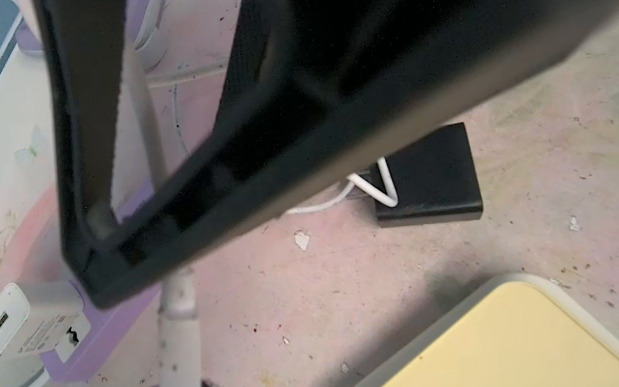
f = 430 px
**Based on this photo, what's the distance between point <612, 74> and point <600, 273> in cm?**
10.0 cm

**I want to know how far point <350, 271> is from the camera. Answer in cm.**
28.5 cm

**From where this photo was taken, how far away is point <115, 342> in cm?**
30.0 cm

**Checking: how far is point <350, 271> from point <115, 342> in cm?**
17.4 cm

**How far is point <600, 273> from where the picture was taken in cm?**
26.6 cm

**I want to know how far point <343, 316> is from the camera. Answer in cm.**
28.0 cm

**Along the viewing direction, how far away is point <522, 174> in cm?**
28.1 cm

